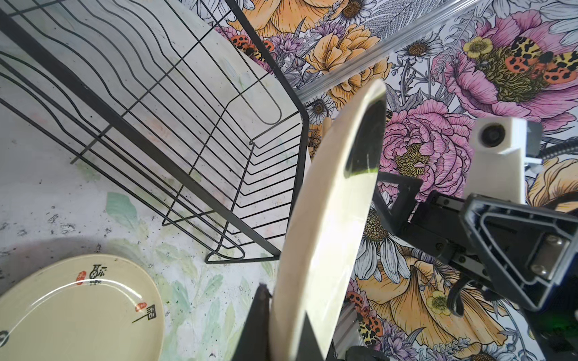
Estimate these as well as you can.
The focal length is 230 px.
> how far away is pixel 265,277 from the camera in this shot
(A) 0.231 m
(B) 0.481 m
(B)
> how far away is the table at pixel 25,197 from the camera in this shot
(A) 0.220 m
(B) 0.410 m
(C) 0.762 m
(A)
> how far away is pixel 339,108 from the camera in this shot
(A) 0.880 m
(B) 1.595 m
(A)
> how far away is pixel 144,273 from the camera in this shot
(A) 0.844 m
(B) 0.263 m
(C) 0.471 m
(B)
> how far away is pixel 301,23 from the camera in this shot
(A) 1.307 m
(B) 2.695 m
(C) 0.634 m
(C)
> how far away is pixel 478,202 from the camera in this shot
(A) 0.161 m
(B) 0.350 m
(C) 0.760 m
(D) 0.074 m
(A)
